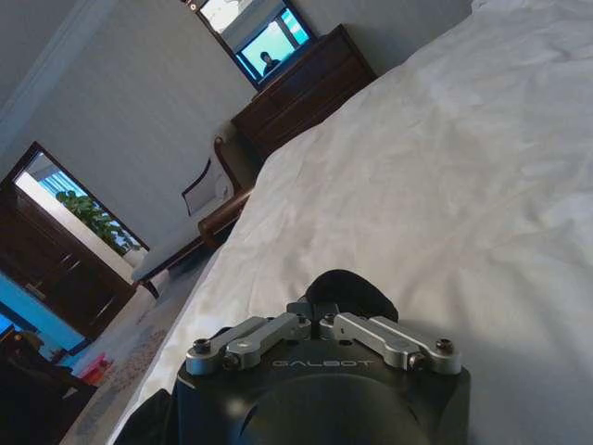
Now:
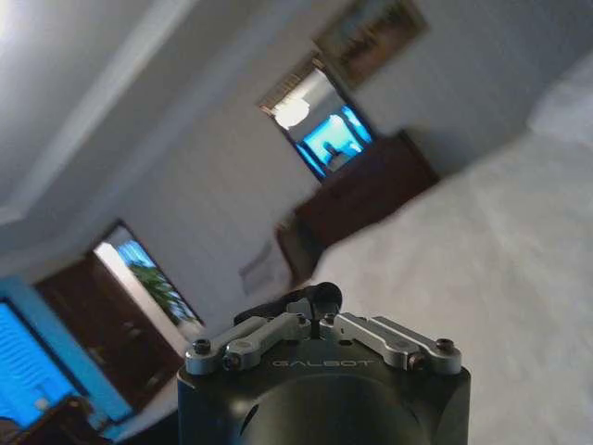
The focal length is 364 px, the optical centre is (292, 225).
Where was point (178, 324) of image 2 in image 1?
[124, 254]
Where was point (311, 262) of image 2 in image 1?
[252, 173]
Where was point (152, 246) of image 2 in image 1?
[81, 173]
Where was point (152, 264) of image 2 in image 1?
[84, 194]
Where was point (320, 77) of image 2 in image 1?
out of view
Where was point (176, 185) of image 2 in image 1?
[96, 101]
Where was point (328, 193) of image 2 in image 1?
[266, 98]
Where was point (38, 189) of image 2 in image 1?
out of view
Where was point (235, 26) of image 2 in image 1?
out of view
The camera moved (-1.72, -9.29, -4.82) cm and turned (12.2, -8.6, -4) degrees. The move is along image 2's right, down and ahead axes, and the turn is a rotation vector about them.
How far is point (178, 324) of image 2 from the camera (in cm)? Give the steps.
Same point in image 1: (124, 254)
Lens distortion: small
Corrected for the turn = (124, 254) rotated by (-12.2, 8.6, 4) degrees = (178, 321)
Shift in y = 321 - 324 = -3 px, too small to triangulate
Depth by eye: about 562.6 cm
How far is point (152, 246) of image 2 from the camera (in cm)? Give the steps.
Same point in image 1: (81, 173)
Lens distortion: small
Corrected for the turn = (81, 173) rotated by (-12.2, 8.6, 4) degrees = (152, 240)
Shift in y = 240 - 246 = -6 px, too small to triangulate
Depth by eye: about 441.4 cm
